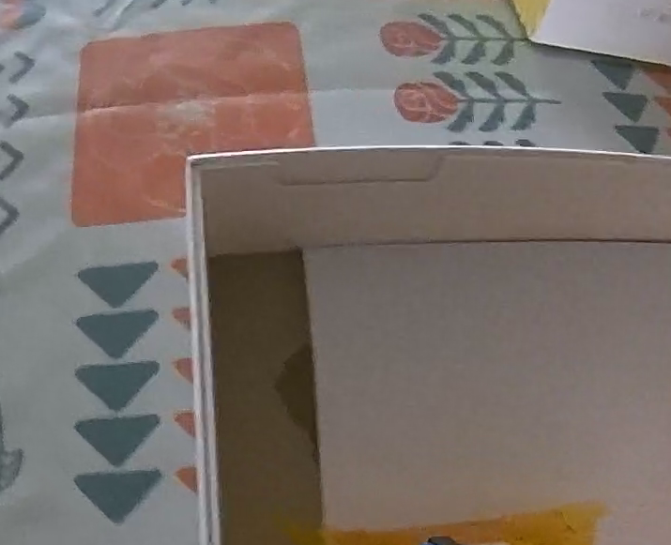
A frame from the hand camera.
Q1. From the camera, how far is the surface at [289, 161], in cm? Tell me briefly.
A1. The distance between the lens and the surface at [289, 161] is 21.1 cm.

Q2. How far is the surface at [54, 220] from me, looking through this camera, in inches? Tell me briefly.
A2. The surface at [54, 220] lies at roughly 10.5 in from the camera.

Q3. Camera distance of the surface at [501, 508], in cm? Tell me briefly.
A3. The camera sees the surface at [501, 508] at a depth of 23.2 cm.

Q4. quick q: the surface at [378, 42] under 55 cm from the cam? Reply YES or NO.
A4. YES

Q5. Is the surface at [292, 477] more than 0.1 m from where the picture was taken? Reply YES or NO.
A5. YES

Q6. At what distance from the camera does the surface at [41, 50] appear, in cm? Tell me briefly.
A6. Along the camera's viewing axis, the surface at [41, 50] is 30.3 cm out.

